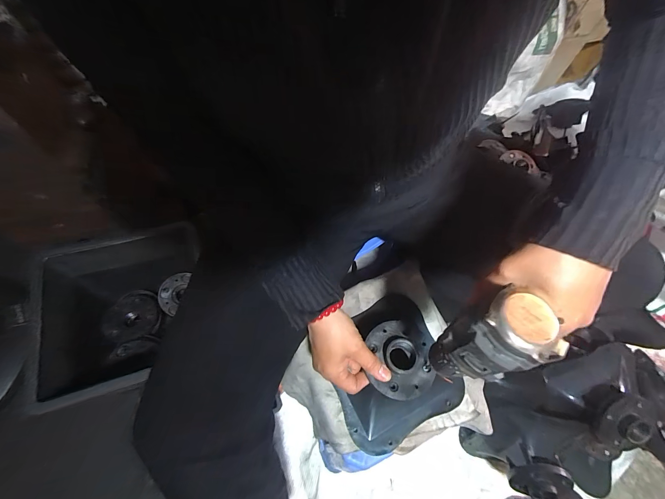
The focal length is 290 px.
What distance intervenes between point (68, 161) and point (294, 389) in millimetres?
530

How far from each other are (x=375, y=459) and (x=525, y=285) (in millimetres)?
312

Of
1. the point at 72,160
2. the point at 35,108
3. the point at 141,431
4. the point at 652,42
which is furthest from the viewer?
the point at 72,160

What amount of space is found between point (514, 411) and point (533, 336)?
1.535ft

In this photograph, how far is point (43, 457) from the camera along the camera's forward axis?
53.2 centimetres

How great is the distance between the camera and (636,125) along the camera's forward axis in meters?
0.209

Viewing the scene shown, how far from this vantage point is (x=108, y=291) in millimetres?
579

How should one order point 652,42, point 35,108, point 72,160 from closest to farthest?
point 652,42
point 35,108
point 72,160

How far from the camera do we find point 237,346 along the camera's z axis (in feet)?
1.202

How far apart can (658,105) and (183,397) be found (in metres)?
0.493

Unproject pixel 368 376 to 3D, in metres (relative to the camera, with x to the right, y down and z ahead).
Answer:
(0.045, 0.163, 0.375)

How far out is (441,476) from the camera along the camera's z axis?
585 mm

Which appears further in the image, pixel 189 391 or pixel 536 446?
pixel 536 446

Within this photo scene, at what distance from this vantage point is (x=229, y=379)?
35.8 centimetres

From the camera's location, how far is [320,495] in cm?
56.6

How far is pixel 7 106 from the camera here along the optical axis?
0.404m

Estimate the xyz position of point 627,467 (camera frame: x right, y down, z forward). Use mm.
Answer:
(602, 445, 598)

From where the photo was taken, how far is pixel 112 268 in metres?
0.589

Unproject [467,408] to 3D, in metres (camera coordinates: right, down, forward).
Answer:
(0.193, 0.227, 0.419)

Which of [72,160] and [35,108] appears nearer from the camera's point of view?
[35,108]

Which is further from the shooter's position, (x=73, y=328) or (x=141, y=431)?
(x=73, y=328)

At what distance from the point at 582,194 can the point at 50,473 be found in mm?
887

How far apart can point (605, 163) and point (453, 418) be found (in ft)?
1.178
